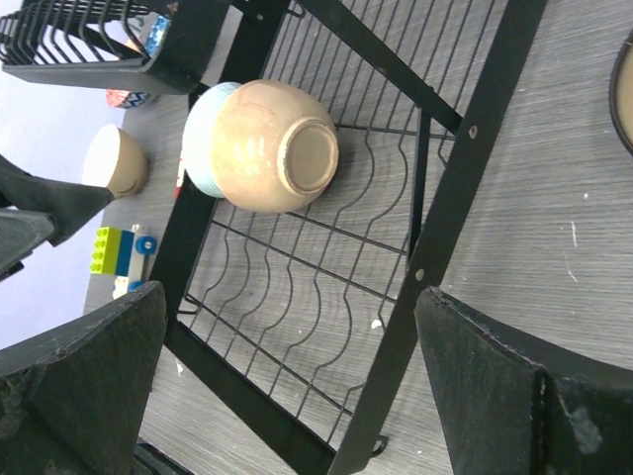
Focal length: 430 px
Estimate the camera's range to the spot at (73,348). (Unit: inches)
3.4 in.

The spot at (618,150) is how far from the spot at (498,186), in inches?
2.8 in.

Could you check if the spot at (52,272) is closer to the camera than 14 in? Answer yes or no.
No.

